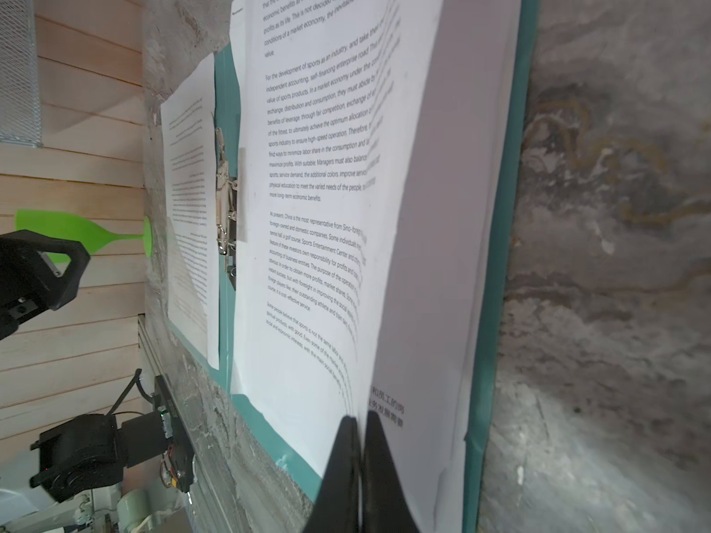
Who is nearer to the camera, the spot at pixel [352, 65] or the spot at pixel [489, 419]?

The nearer one is the spot at pixel [489, 419].

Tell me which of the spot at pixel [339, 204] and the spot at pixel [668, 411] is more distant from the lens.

The spot at pixel [339, 204], I'd say.

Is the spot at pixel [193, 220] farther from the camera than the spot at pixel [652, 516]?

Yes.

